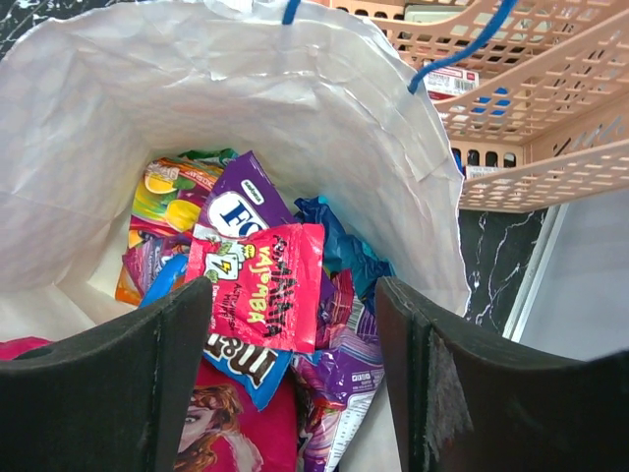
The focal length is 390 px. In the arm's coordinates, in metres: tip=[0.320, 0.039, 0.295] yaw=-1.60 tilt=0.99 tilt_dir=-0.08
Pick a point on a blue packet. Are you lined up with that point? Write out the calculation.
Blue packet: at (258, 368)
Going straight down, the gripper lands at: (284, 283)
Gap right in the image ≈ -0.017 m
Gap up in the image ≈ -0.058 m
Image right, in the arm's axes = (cos(yaw), sin(yaw)) = (cos(-1.60), sin(-1.60)) = (-0.029, -1.000)
Image up, in the arm's axes = (-sin(yaw), cos(yaw)) = (1.000, -0.029)
Move = gap right × image right + gap up × image up = -0.017 × (-0.029, -1.000) + (-0.058) × (1.000, -0.029) = (-0.058, 0.019) m
Goal = tip + move = (0.320, 0.039) + (-0.058, 0.019) = (0.262, 0.058) m
Distance to move = √((-0.058)² + 0.019²) = 0.061 m
Lined up (within 0.02 m)? 0.061 ≥ 0.02, so no
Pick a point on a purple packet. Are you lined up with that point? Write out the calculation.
Purple packet: at (243, 206)
Going straight down, the gripper lands at: (284, 283)
Gap right in the image ≈ -0.033 m
Gap up in the image ≈ 0.060 m
Image right, in the arm's axes = (cos(yaw), sin(yaw)) = (cos(-1.60), sin(-1.60)) = (-0.029, -1.000)
Image up, in the arm's axes = (-sin(yaw), cos(yaw)) = (1.000, -0.029)
Move = gap right × image right + gap up × image up = -0.033 × (-0.029, -1.000) + 0.060 × (1.000, -0.029) = (0.061, 0.031) m
Goal = tip + move = (0.320, 0.039) + (0.061, 0.031) = (0.381, 0.070) m
Distance to move = √(0.061² + 0.031²) = 0.068 m
Lined up (within 0.02 m)? 0.068 ≥ 0.02, so no
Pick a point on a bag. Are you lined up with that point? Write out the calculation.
Bag: at (149, 81)
Going straight down, the gripper lands at: (284, 283)
Gap right in the image ≈ -0.077 m
Gap up in the image ≈ 0.109 m
Image right, in the arm's axes = (cos(yaw), sin(yaw)) = (cos(-1.60), sin(-1.60)) = (-0.029, -1.000)
Image up, in the arm's axes = (-sin(yaw), cos(yaw)) = (1.000, -0.029)
Move = gap right × image right + gap up × image up = -0.077 × (-0.029, -1.000) + 0.109 × (1.000, -0.029) = (0.111, 0.074) m
Goal = tip + move = (0.320, 0.039) + (0.111, 0.074) = (0.431, 0.113) m
Distance to move = √(0.111² + 0.074²) = 0.133 m
Lined up (within 0.02 m)? 0.133 ≥ 0.02, so no
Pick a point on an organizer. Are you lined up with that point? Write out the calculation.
Organizer: at (548, 105)
Going straight down, the gripper lands at: (284, 283)
Gap right in the image ≈ 0.245 m
Gap up in the image ≈ 0.166 m
Image right, in the arm's axes = (cos(yaw), sin(yaw)) = (cos(-1.60), sin(-1.60)) = (-0.029, -1.000)
Image up, in the arm's axes = (-sin(yaw), cos(yaw)) = (1.000, -0.029)
Move = gap right × image right + gap up × image up = 0.245 × (-0.029, -1.000) + 0.166 × (1.000, -0.029) = (0.159, -0.250) m
Goal = tip + move = (0.320, 0.039) + (0.159, -0.250) = (0.479, -0.211) m
Distance to move = √(0.159² + (-0.250)²) = 0.296 m
Lined up (within 0.02 m)? 0.296 ≥ 0.02, so no
